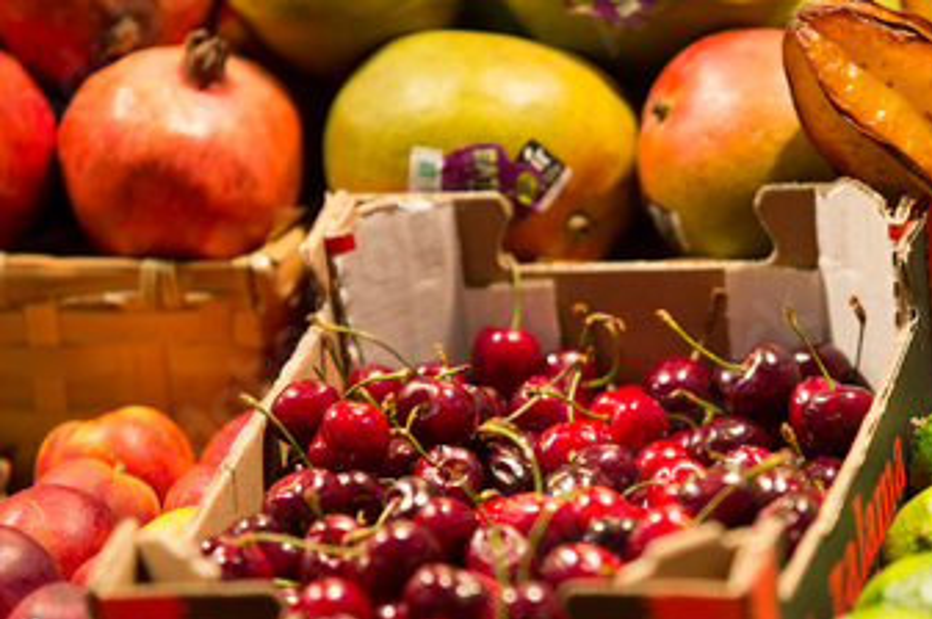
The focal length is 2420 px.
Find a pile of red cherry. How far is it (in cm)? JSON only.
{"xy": [524, 487], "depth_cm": 81.6}
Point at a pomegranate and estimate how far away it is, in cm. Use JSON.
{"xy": [181, 153], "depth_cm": 92.7}
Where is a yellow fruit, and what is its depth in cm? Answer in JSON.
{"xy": [493, 114], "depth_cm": 95.2}
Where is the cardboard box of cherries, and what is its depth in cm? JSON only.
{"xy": [524, 545], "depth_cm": 71.7}
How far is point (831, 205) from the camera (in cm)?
88.9
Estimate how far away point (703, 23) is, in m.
0.99
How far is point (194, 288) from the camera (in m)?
0.94
